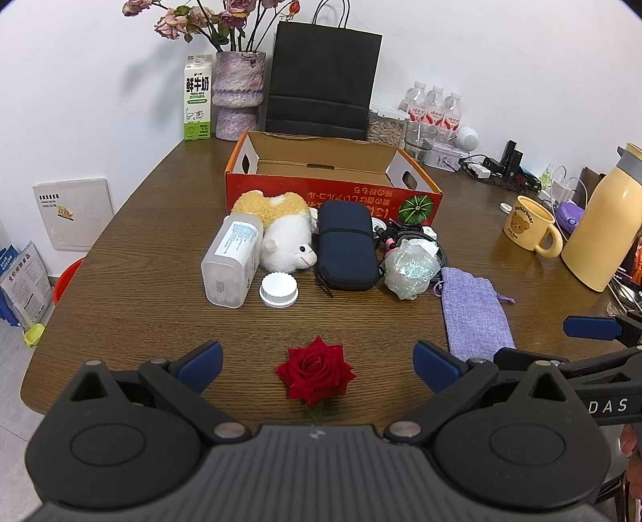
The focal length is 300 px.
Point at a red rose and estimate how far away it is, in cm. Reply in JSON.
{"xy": [315, 374], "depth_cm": 22.0}
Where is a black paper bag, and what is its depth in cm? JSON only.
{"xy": [324, 68], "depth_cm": 60.4}
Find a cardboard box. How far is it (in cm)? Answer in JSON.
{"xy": [380, 176], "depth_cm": 61.8}
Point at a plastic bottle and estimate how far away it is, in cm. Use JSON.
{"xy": [435, 107], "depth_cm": 74.2}
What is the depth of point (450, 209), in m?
0.560
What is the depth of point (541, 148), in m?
0.836
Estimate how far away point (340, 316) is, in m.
0.313
